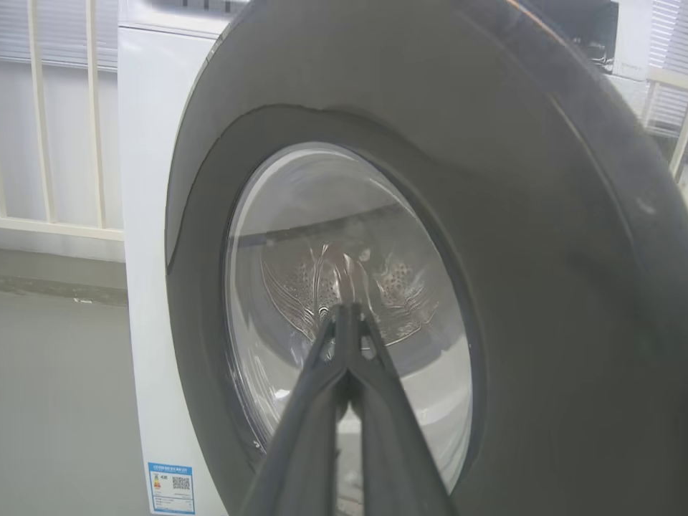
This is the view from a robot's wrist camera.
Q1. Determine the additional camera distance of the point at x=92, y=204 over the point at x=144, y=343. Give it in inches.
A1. 26.9

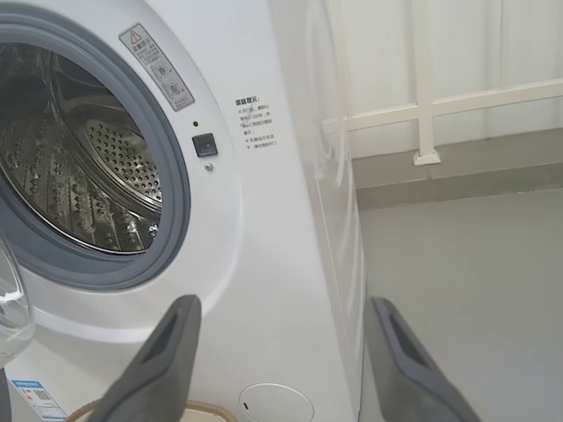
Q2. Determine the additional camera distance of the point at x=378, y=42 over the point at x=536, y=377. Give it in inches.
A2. 17.4

